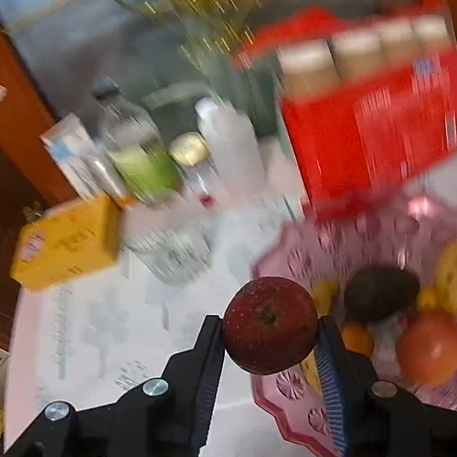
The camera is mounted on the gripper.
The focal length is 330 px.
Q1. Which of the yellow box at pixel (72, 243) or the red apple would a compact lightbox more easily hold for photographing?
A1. the red apple

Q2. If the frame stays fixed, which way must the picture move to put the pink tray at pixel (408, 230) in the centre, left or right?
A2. left

